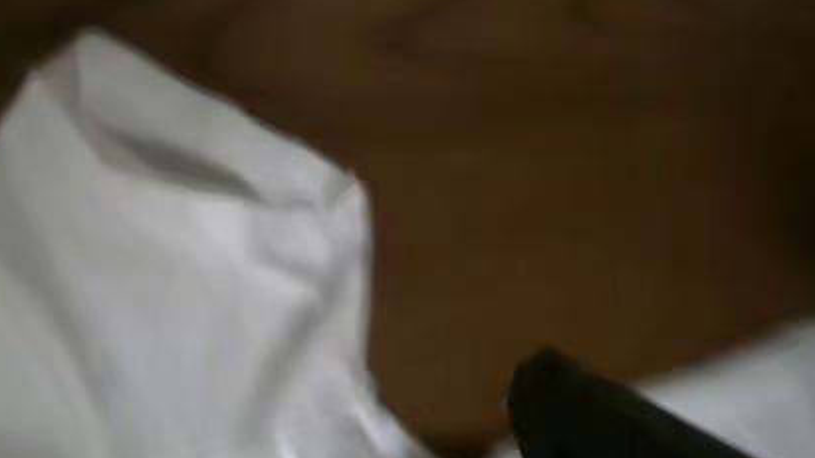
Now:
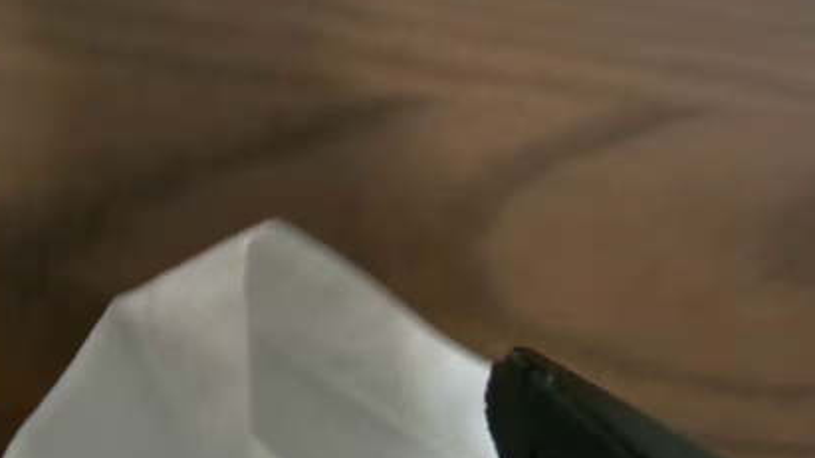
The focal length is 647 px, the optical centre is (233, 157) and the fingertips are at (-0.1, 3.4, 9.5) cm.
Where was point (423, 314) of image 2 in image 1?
[183, 76]
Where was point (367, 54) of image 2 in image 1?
out of view
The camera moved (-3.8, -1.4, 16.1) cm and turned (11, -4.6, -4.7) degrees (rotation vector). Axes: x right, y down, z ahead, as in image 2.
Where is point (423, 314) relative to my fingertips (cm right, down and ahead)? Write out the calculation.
Match in image 1: (183, 76)
Lens distortion: small
Without the rotation = (183, 76) rotated by (-11, 4.6, 4.7) degrees = (237, 199)
Shift in x = 237 − 423 = -186 px
Pixels from centre = 237 − 233 = 4 px
Depth = (focal length × move right − pixels from centre × move ahead) / shift = (647 × (-3.8) − 4 × 16.1) / (-186) = (-2458.6 − 64.4) / (-186) = -2523 / (-186) = 13.6 cm
Right of the camera = (x − centre x) × depth / focal length = (423 − 233) × 13.6 / 647 = 4.0 cm
Down from the camera = (y − centre y) × depth / focal length = (314 − 157) × 13.6 / 647 = 3.3 cm
Offset = (right, down, depth) − fingertips = (4.0, 3.3, 13.6) − (-0.1, 3.4, 9.5) = (4.1, -0.1, 4.1) cm
Would the fingertips close on that exact spot? no
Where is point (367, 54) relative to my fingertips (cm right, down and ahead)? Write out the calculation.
Match in image 1: out of view, so can't triangulate
Depth by eye ≈ 16.1 cm
Right of the camera = (x − centre x) × depth / focal length = (367 − 233) × 16.1 / 647 = 3.3 cm
Down from the camera = (y − centre y) × depth / focal length = (54 − 157) × 16.1 / 647 = -2.6 cm
Offset = (right, down, depth) − fingertips = (3.3, -2.6, 16.1) − (-0.1, 3.4, 9.5) = (3.4, -6.0, 6.6) cm
Would the fingertips close on that exact spot? no
